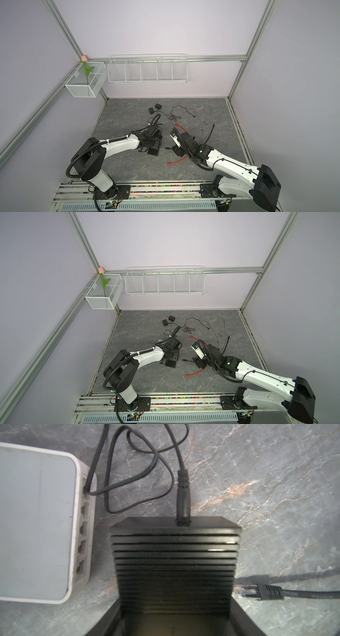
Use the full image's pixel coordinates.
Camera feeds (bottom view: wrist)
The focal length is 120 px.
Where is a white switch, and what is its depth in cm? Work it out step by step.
Pixel: (36, 525)
Endpoints: (48, 449), (48, 603)
Span in the image = 603 - 449 = 154 px
True span ≈ 10.3 cm
Distance from the camera = focal length × true span / span in the image = 120 × 10.3 / 154 = 8.0 cm
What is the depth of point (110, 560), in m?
0.111
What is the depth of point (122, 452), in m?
0.107
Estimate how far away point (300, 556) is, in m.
0.126
